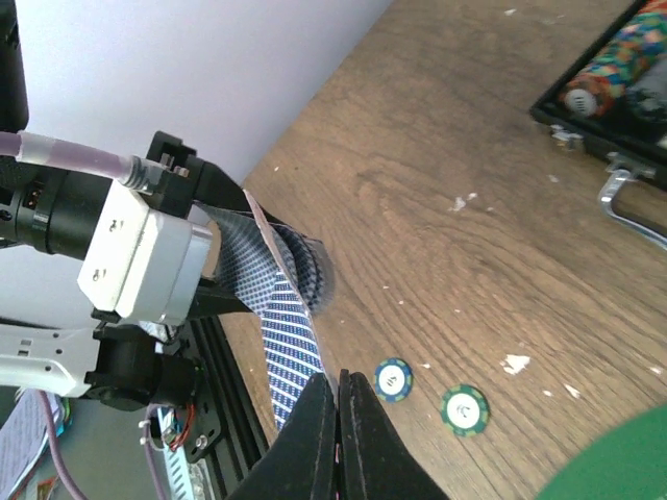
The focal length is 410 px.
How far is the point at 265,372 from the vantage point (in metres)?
0.49

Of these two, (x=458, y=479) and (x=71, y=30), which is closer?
(x=458, y=479)

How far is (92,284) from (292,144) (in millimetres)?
507

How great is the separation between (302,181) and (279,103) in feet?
0.68

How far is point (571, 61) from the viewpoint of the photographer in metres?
0.39

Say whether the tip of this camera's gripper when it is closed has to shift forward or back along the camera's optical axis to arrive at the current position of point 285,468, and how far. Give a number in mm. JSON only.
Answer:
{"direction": "back", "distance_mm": 39}

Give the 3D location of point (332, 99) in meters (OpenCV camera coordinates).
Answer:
(0.002, -0.227, 0.611)

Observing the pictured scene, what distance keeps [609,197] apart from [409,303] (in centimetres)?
19.1

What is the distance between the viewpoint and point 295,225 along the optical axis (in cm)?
55.5

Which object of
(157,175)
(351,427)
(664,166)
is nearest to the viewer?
(351,427)

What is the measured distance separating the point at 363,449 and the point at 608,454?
0.29 m

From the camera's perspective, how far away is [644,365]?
10.84 inches

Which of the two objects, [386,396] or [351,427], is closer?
[351,427]

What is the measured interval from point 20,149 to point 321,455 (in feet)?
0.41

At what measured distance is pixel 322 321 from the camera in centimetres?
46.4

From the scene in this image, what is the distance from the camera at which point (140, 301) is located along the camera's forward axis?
0.15 m

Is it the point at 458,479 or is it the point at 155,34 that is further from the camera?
the point at 155,34

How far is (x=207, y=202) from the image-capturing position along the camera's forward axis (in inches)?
8.43

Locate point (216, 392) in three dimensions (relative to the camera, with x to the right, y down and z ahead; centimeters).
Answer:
(-14.7, 18.2, 51.6)

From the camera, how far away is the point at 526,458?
0.971 feet

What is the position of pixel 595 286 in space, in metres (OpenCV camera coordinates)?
(0.204, 0.029, 0.311)

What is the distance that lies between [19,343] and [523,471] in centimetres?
46.5

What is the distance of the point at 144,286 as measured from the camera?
148 millimetres

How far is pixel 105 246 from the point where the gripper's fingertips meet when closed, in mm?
116

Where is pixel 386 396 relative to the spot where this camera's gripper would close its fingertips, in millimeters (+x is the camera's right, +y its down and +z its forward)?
(49, 102, 284)

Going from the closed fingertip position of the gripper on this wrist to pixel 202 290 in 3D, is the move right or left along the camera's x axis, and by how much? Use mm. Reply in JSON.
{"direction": "left", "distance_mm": 72}

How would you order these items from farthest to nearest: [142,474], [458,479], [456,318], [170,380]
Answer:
[142,474], [170,380], [456,318], [458,479]
